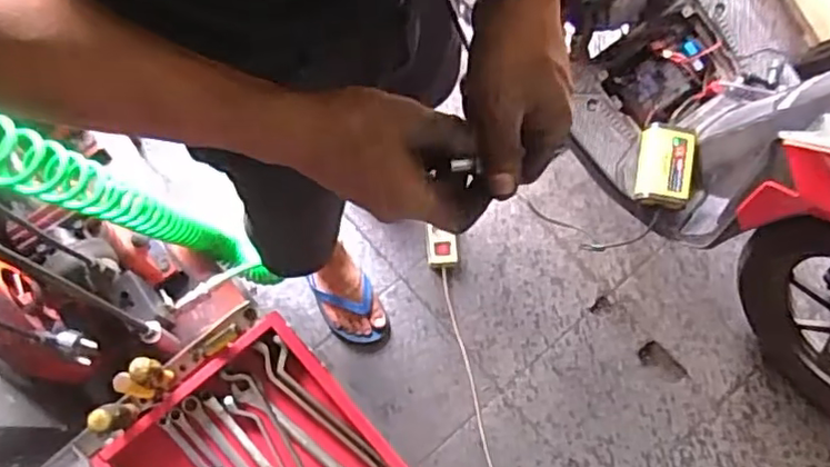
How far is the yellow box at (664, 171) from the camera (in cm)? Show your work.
Endpoints: (664, 125), (664, 207)
True span ≈ 13.3 cm
Apparent span = 207 − 125 = 82 px
Focal length ≈ 660 px
Depth = focal length × true span / apparent span = 660 × 13.3 / 82 = 107.0 cm
